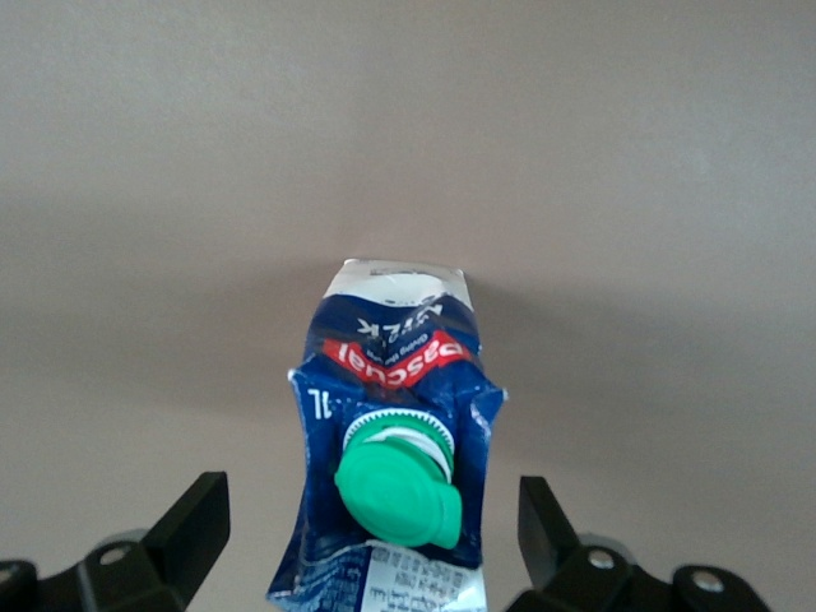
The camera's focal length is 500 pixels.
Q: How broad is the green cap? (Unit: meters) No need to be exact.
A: 0.03m
